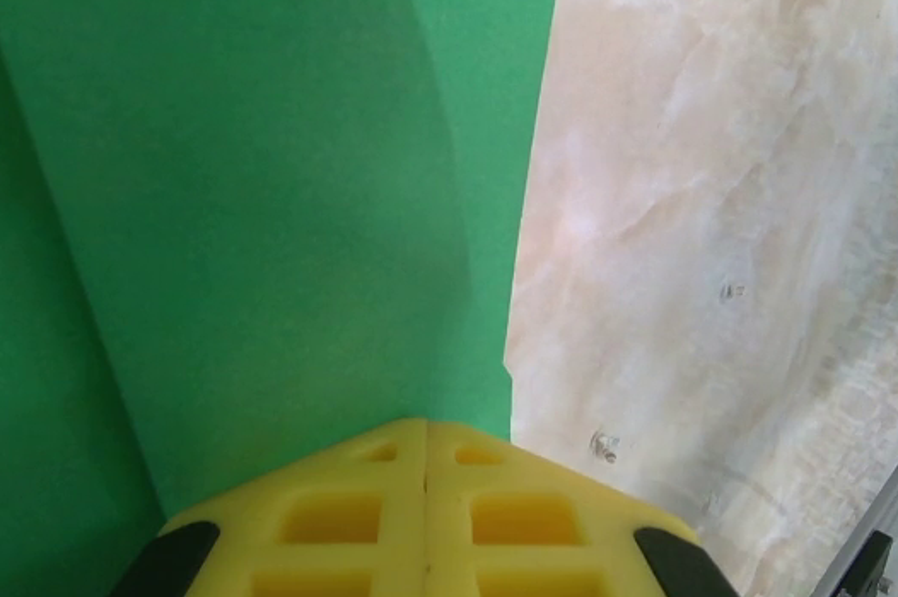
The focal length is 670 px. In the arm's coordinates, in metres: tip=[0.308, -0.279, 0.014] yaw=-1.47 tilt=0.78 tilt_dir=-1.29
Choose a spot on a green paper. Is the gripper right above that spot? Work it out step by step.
Green paper: pixel (19, 497)
Going straight down, the gripper lands at: (418, 447)
Offset right in the picture ~ -0.046 m
Offset up in the picture ~ 0.018 m (measured in the arm's xy plane; from this camera angle, the point appears below the landing spot)
Picture right, in the arm's axes = (cos(yaw), sin(yaw)) = (cos(-1.47), sin(-1.47)) = (0.101, -0.995)
Picture up, in the arm's axes = (-sin(yaw), cos(yaw)) = (0.995, 0.101)
Move = offset right * picture right + offset up * picture up = -0.046 * (0.101, -0.995) + 0.018 * (0.995, 0.101) = (0.013, 0.048) m
Goal = tip + move = (0.308, -0.279) + (0.013, 0.048) = (0.321, -0.231) m
Length of the move = sqrt(0.013**2 + 0.048**2) = 0.050 m
Lined up (within 0.02 m)? 0.050 >= 0.02, so no
